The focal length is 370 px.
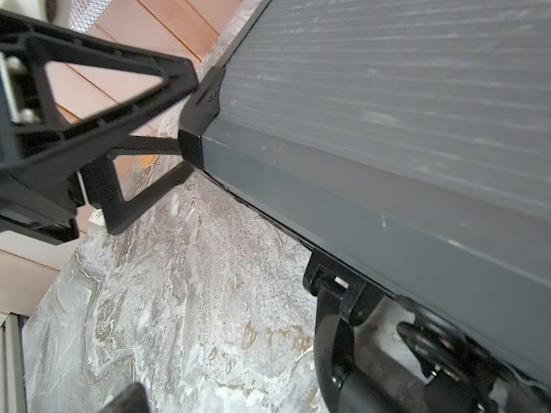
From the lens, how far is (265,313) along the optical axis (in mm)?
252

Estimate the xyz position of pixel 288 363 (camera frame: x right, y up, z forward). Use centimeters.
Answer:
(0.9, -8.6, 22.0)

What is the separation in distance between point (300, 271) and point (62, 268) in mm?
443

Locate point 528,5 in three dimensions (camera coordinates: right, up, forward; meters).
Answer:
(0.069, 0.052, 0.089)

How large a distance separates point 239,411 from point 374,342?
9.7cm

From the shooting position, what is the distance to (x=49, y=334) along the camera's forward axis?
1.596 ft

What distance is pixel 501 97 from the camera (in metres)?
0.084

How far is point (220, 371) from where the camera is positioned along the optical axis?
25.7 cm

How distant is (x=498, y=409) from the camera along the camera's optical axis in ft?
0.444

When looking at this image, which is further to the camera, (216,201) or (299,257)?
(216,201)

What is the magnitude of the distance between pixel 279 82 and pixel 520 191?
115 millimetres

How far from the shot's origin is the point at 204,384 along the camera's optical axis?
0.858ft

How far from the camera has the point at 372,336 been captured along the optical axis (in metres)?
0.189

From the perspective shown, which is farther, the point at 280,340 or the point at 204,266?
the point at 204,266

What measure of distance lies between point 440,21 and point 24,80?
165 millimetres

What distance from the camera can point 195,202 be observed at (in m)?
0.391

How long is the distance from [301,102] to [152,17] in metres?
0.533

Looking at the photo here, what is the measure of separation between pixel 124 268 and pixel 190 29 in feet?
1.238

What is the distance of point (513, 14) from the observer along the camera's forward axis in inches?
3.60

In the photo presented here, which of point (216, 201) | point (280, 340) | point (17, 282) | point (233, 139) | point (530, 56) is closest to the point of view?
point (530, 56)

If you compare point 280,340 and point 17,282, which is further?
point 17,282

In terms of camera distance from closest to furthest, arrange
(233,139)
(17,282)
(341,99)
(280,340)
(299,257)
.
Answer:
(341,99) < (233,139) < (280,340) < (299,257) < (17,282)

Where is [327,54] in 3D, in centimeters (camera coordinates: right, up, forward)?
(2.2, 5.8, 14.7)
